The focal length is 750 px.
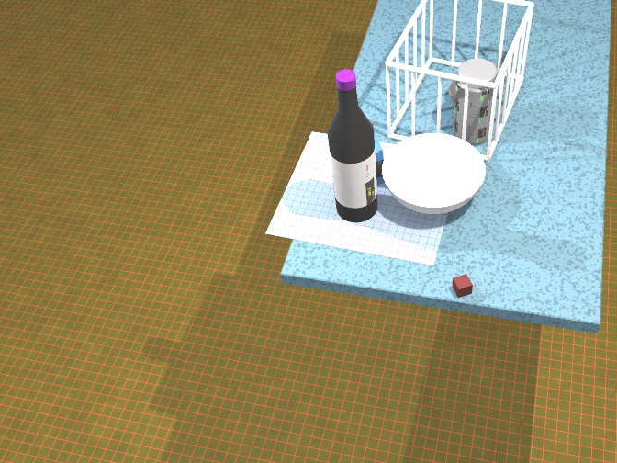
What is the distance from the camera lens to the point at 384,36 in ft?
5.50

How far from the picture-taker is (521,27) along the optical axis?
1352mm

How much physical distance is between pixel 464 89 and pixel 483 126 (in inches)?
3.70

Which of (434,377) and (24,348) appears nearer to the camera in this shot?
(434,377)

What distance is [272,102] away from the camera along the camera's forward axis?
2.79 metres

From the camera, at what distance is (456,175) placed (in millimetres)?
1374

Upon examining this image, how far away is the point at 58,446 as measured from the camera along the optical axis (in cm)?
200.1

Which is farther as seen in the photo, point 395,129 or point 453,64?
point 453,64

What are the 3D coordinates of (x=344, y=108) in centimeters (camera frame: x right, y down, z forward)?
(5.6, -19.0, 116.7)

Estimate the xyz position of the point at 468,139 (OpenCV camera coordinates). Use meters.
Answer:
(0.305, -0.176, 1.421)

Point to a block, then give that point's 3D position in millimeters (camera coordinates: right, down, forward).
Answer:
(462, 286), at (248, 88, 1203)

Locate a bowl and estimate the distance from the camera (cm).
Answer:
(433, 173), 139.1 cm

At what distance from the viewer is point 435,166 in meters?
1.39

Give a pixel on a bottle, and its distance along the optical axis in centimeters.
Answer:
(353,154), 121.1 centimeters

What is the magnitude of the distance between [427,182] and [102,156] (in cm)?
163.1

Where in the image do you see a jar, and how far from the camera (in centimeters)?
(475, 101), 134.7 centimeters

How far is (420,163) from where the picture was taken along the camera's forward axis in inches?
54.92

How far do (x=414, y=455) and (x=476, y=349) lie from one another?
13.80 inches

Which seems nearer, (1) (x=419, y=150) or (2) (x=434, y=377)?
(1) (x=419, y=150)

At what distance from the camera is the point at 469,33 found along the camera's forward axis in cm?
165.3

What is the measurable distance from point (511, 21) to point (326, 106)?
3.760ft
